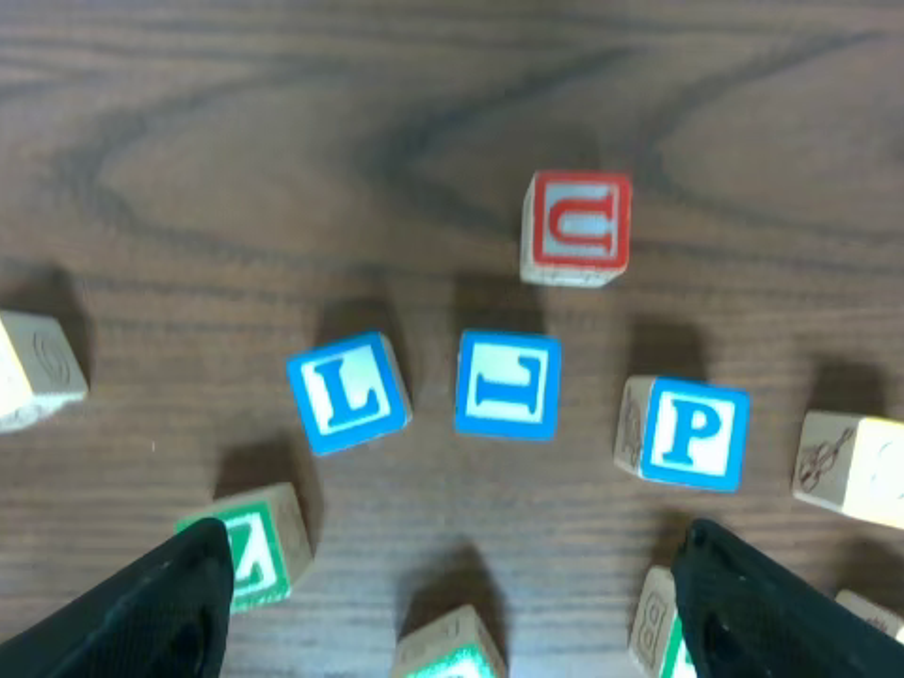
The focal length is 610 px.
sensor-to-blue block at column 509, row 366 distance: 7 inches
